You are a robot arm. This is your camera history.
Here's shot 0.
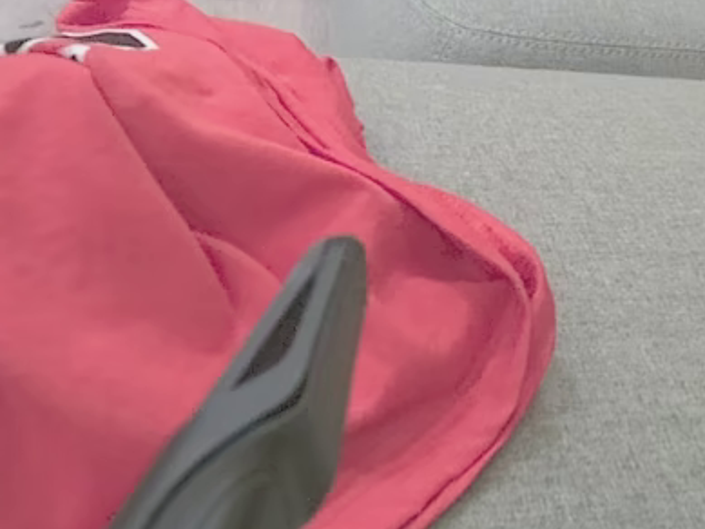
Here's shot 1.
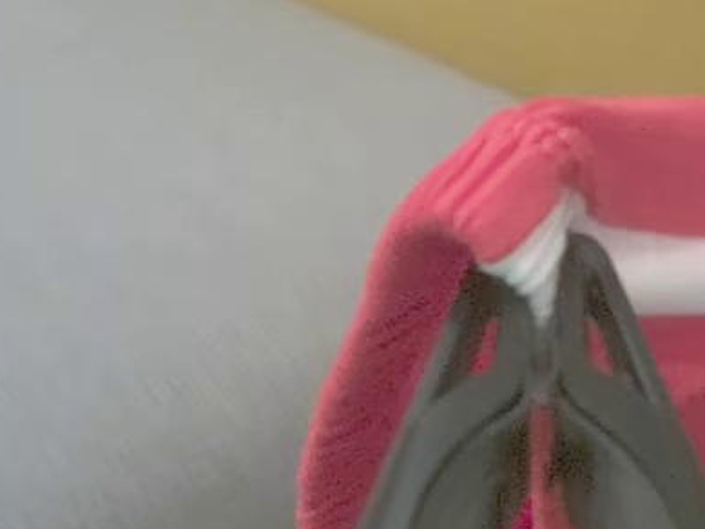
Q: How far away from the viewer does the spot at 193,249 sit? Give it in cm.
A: I'd estimate 54.3 cm.
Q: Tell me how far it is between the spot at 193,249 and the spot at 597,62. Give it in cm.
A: Around 38.5 cm, point to point.
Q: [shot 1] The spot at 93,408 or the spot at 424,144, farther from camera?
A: It would be the spot at 424,144.
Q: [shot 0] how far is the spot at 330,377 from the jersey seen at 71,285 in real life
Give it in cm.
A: 10.9 cm
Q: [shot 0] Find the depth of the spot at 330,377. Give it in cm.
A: Roughly 9.2 cm.
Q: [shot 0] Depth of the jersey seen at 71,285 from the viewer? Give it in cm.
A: 18.8 cm or so.
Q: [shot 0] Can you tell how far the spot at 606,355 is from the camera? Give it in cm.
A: The camera is 23.7 cm from the spot at 606,355.
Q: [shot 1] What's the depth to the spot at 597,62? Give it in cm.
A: About 72.6 cm.
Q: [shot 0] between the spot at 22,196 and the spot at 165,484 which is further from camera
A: It's the spot at 22,196.
